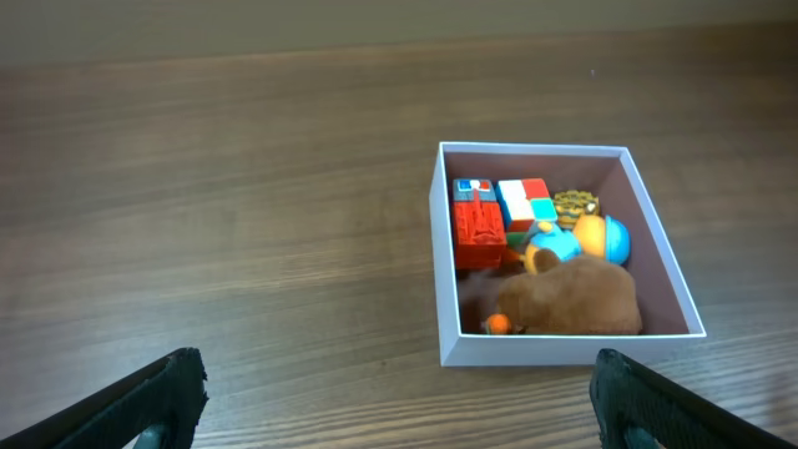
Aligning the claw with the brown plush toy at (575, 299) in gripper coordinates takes 14 centimetres to the right and 12 centimetres down.
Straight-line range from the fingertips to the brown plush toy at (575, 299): 26 centimetres.
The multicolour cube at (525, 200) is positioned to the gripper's right.
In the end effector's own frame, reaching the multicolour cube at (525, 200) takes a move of 13 centimetres to the right, 8 centimetres down and 31 centimetres forward.
